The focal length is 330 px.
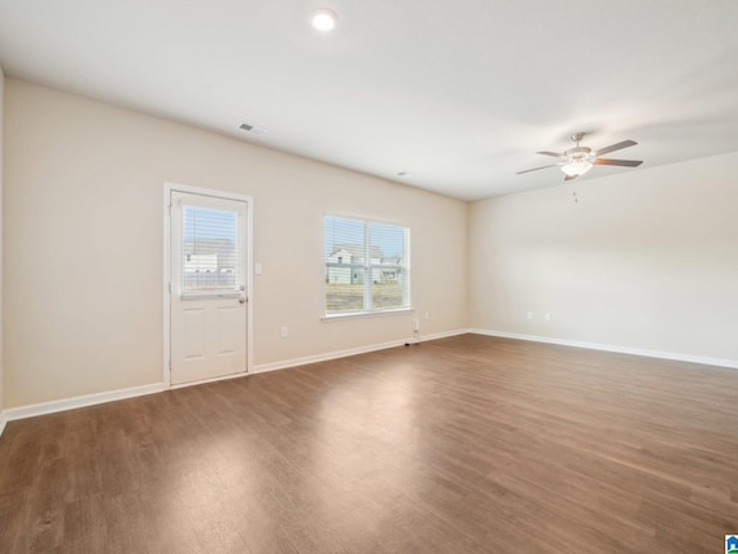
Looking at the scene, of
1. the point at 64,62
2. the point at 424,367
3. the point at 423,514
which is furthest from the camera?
the point at 424,367

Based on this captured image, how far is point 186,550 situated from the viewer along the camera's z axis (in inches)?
54.9

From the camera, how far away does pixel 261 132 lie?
3.74m

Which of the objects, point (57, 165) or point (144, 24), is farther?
point (57, 165)

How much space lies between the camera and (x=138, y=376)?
10.6ft

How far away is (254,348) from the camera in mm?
4040

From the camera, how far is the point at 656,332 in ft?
16.5

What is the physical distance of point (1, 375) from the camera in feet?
8.50

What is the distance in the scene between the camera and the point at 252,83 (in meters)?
2.79

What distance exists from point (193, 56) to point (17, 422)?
322 cm

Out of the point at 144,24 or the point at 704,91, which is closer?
the point at 144,24

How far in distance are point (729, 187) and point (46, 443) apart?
25.4ft

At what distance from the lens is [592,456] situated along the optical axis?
2.24 meters

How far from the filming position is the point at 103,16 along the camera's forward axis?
6.73 feet

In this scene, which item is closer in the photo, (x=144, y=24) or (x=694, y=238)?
(x=144, y=24)

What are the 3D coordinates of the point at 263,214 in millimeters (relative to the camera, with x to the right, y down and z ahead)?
(-1328, -784, 4137)

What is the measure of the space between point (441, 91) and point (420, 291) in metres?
3.85

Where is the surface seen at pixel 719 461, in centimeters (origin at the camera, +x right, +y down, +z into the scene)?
(223, 118, 219)

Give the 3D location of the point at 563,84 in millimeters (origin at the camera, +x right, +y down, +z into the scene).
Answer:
(1635, -1619, 2849)

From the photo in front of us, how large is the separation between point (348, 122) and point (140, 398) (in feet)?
11.4

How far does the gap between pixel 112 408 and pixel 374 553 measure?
2782 mm

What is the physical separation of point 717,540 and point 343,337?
398cm

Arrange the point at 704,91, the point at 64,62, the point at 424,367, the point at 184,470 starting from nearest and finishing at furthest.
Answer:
the point at 184,470, the point at 64,62, the point at 704,91, the point at 424,367
